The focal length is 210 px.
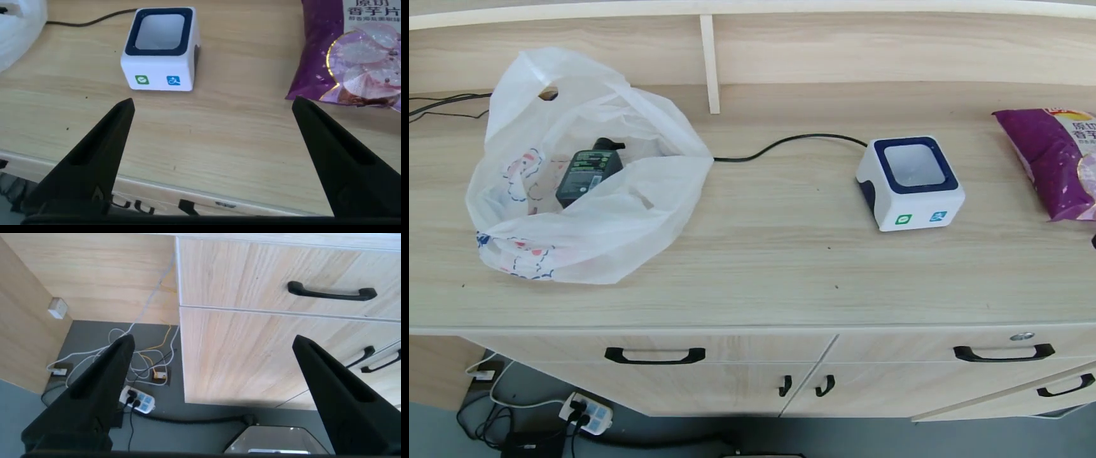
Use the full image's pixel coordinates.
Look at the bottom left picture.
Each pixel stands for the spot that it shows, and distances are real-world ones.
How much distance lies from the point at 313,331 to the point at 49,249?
0.931 metres

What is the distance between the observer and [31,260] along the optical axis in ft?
2.702

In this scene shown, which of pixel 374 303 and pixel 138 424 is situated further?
pixel 138 424

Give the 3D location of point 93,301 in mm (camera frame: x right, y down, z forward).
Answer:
(-513, -228, 1000)

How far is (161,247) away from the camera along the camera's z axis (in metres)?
0.743

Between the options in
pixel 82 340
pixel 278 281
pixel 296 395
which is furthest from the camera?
pixel 82 340

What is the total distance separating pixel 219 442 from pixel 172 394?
30.5 centimetres

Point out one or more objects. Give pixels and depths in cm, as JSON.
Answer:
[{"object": "power strip", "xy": [139, 399], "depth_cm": 96.6}]

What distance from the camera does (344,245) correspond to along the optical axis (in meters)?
0.233

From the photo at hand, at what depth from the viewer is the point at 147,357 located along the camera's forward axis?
1049mm

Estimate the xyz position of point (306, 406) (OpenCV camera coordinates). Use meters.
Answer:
(0.463, 0.252, 0.923)

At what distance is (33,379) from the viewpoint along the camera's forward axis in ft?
2.999

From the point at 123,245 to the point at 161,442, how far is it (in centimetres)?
80.7

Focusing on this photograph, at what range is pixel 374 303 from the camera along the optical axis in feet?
1.054

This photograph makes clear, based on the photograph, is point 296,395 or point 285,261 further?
point 296,395

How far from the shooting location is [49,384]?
98.5cm

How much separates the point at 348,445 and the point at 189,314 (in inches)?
12.06

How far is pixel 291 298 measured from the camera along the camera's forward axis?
319 millimetres
